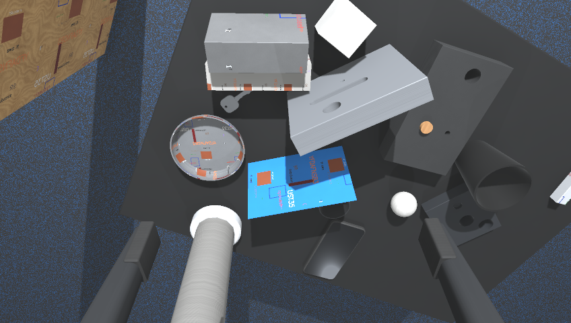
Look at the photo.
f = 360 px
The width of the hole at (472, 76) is 0.02 meters.
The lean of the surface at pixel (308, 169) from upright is 13 degrees.
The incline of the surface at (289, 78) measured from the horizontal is 0 degrees.
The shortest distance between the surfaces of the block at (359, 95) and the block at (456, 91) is 0.04 meters.
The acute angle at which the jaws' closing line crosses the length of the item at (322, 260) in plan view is 67 degrees.
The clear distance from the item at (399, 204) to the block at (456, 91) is 0.06 meters.
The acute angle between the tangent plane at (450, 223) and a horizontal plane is 0 degrees.
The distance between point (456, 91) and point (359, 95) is 0.18 meters.
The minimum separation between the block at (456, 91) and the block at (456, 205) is 0.06 meters.
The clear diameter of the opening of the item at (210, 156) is 0.11 meters.
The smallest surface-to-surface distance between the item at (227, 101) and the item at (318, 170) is 0.09 meters.
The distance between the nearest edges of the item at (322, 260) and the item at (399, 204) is 0.07 meters.
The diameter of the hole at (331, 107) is 0.02 meters.
